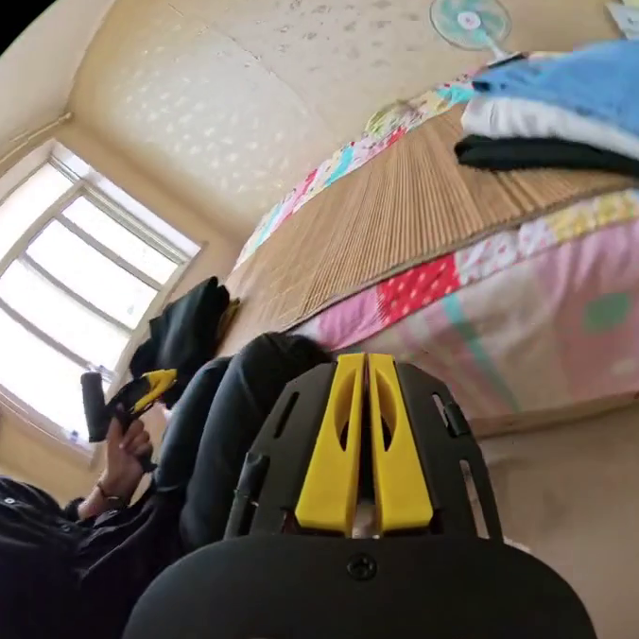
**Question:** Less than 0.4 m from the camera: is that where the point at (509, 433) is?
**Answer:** No

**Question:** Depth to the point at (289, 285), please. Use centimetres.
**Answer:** Close to 76.1 cm.

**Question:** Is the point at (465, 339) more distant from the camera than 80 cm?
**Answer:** No

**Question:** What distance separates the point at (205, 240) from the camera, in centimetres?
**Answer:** Close to 264.7 cm.

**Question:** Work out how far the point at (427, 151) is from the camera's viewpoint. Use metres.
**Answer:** About 0.657 m from the camera.

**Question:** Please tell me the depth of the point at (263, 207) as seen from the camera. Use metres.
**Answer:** Estimated at 2.500 m.

